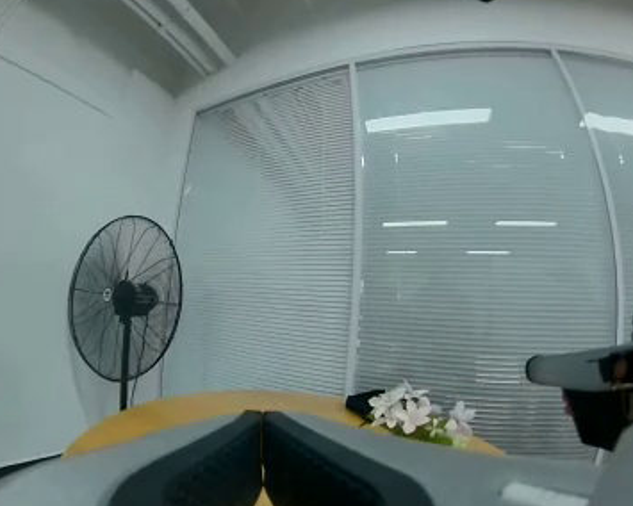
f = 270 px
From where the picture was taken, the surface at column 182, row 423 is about 53.5 centimetres away.
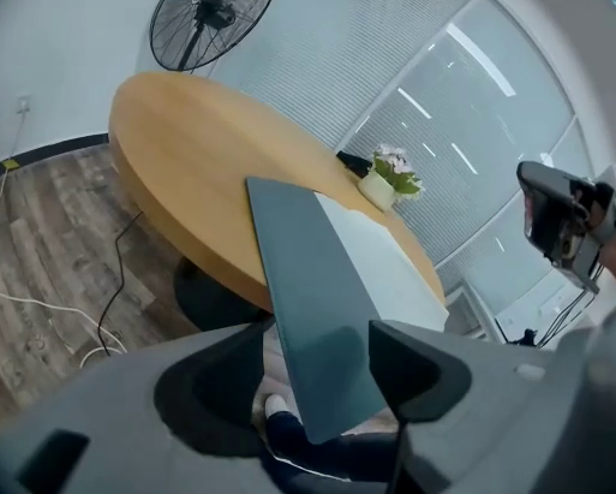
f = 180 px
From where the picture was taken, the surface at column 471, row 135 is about 73.2 centimetres away.
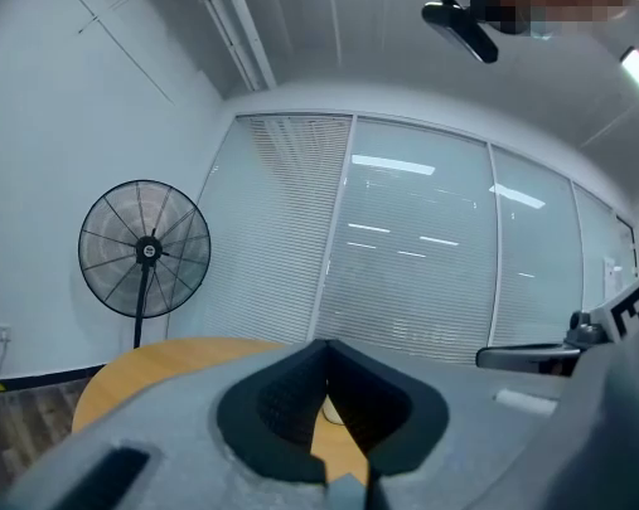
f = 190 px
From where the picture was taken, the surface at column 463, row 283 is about 98.5 centimetres away.
